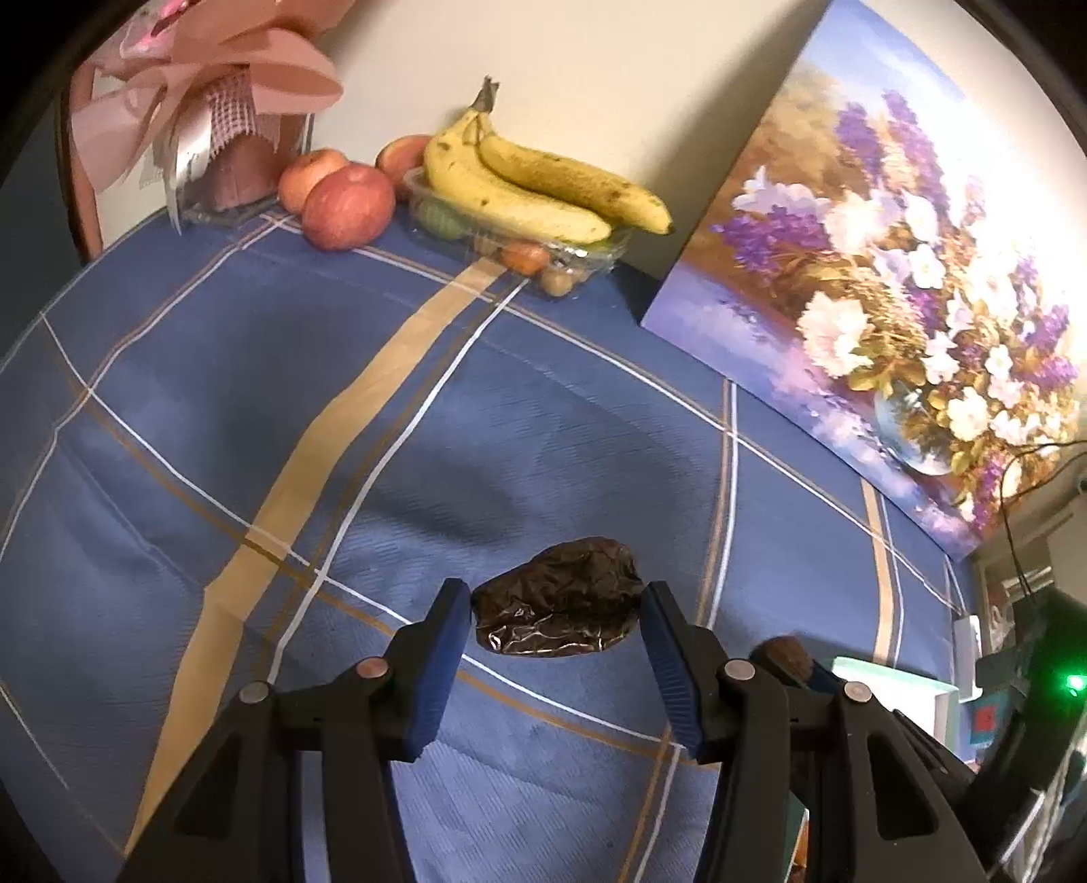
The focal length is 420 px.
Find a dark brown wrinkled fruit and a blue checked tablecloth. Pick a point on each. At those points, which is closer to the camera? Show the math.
Dark brown wrinkled fruit: at (560, 615), depth ≈ 11.4 cm
Blue checked tablecloth: at (339, 407), depth ≈ 20.5 cm
Depths: 11.4 < 20.5
Answer: dark brown wrinkled fruit
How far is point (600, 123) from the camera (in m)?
0.268
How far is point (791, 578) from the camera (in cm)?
25.3
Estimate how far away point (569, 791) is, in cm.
15.4
